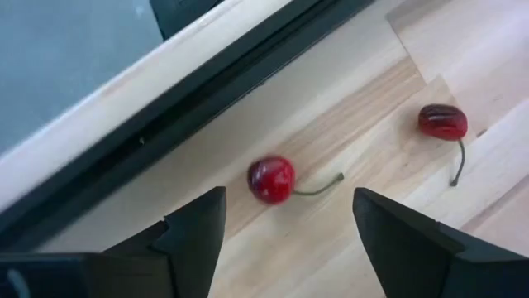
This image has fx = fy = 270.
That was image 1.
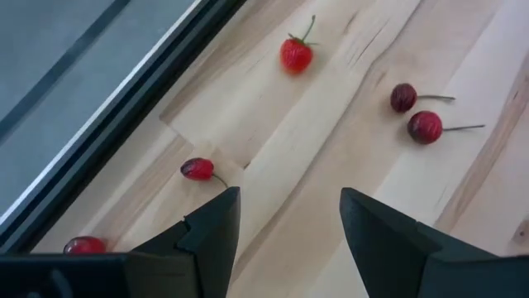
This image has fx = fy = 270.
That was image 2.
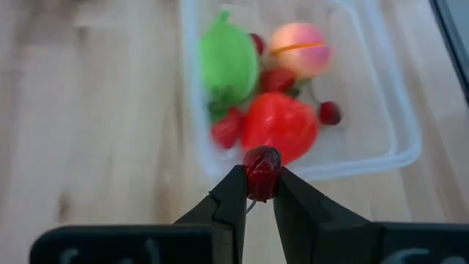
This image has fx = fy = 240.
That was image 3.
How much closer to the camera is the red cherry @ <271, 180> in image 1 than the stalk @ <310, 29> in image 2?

9.7 cm

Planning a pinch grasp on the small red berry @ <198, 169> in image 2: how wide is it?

About 1.7 cm

